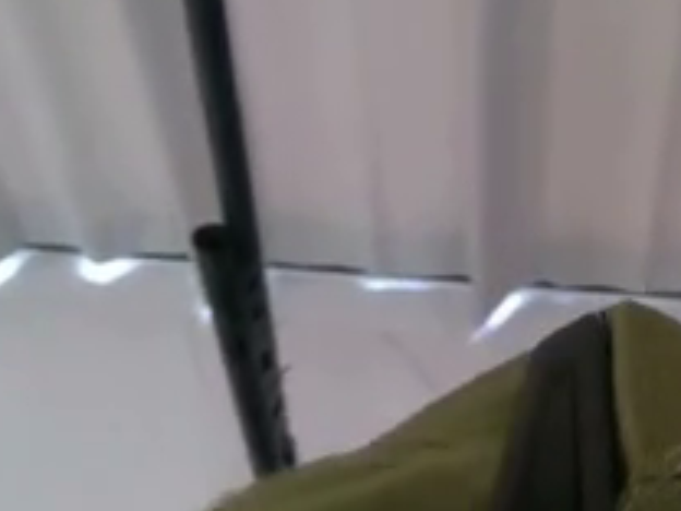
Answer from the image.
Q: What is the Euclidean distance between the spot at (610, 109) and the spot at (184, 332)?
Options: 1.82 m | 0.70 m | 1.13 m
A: 0.70 m
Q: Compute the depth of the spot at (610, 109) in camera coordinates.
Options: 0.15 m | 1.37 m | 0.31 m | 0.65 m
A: 1.37 m
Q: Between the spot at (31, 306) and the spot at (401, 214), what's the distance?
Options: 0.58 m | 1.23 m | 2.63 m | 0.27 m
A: 0.58 m
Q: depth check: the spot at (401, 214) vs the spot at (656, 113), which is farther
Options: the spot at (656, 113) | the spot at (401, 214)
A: the spot at (401, 214)
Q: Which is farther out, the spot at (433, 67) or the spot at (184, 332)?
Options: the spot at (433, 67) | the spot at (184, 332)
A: the spot at (184, 332)
